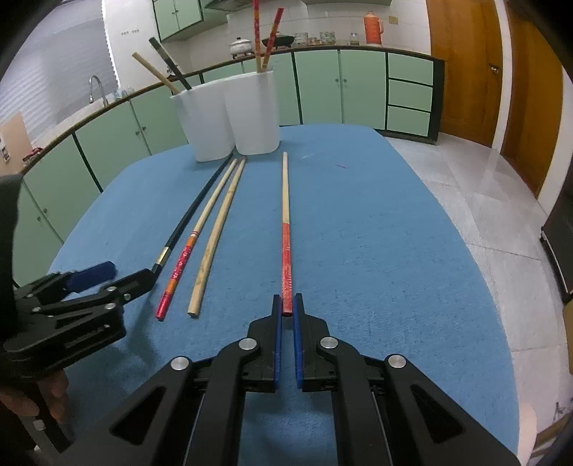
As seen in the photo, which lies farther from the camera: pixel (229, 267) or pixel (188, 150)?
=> pixel (188, 150)
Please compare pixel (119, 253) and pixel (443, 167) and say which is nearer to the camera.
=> pixel (119, 253)
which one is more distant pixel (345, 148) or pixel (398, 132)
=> pixel (398, 132)
